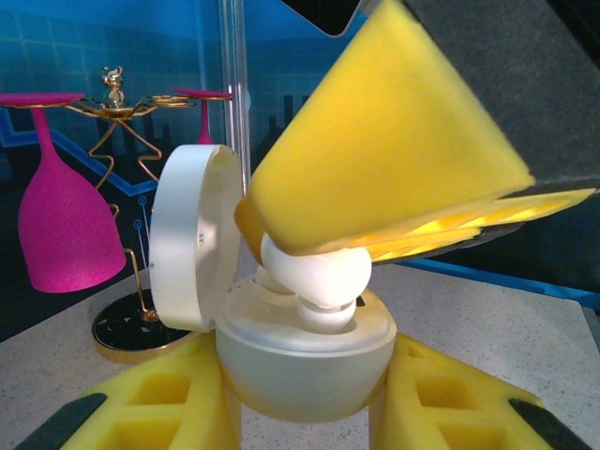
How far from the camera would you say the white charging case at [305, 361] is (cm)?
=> Roughly 6.2 cm.
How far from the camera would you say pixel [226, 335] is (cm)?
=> Roughly 6.9 cm.
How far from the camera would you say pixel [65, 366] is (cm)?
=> Roughly 43.6 cm.
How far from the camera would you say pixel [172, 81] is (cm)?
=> Roughly 66.7 cm.
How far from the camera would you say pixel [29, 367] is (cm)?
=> Roughly 43.4 cm.
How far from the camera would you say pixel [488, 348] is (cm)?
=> Roughly 46.8 cm.
